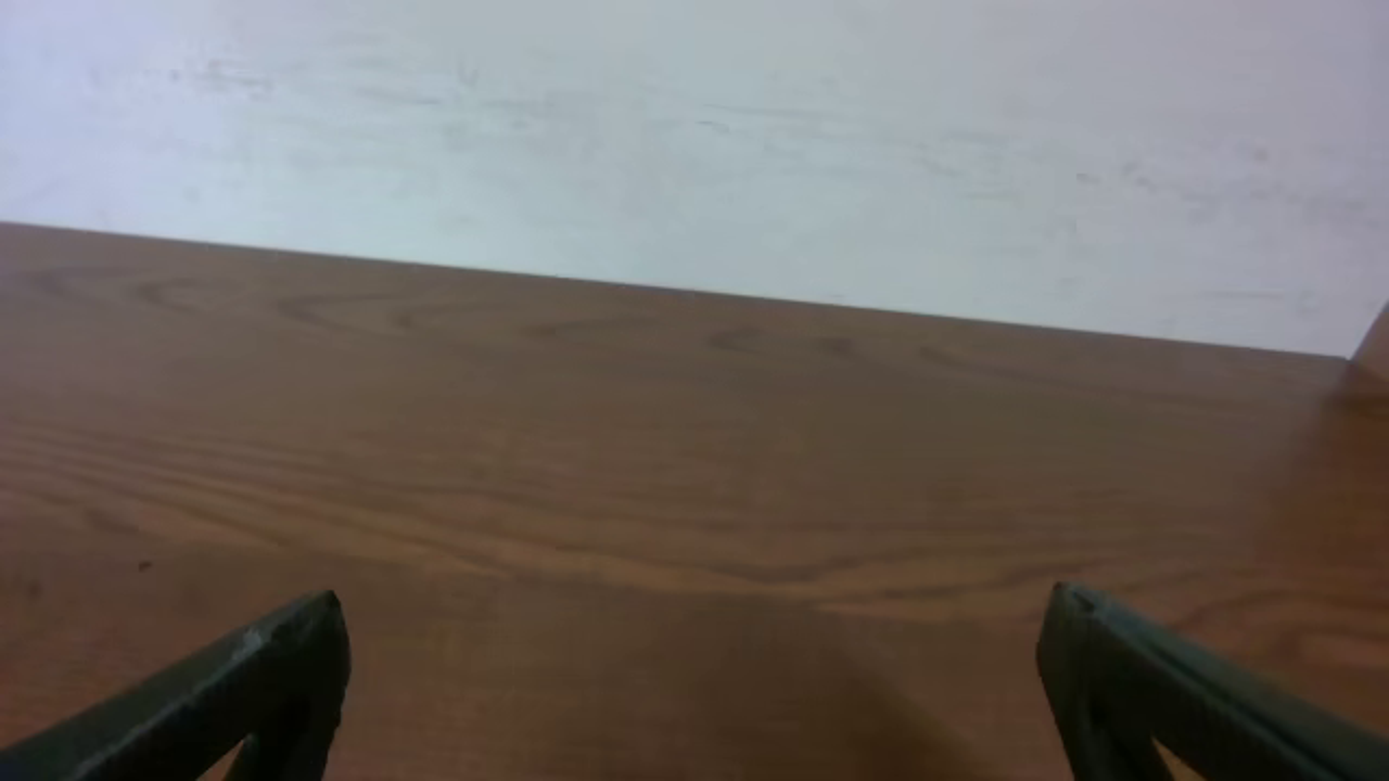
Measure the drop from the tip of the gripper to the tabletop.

about 16.6 centimetres

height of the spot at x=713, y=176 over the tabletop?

about 10.2 centimetres

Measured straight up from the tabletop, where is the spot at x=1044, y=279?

about 5.3 centimetres

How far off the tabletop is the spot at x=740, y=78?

about 17.4 centimetres

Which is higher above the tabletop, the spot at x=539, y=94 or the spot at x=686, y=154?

the spot at x=539, y=94

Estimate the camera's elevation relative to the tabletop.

about 24.5 centimetres

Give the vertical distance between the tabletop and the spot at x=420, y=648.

about 0.0 centimetres

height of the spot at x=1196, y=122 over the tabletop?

about 17.8 centimetres

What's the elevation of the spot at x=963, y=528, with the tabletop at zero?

about 0.0 centimetres

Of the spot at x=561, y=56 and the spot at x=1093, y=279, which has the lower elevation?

the spot at x=1093, y=279

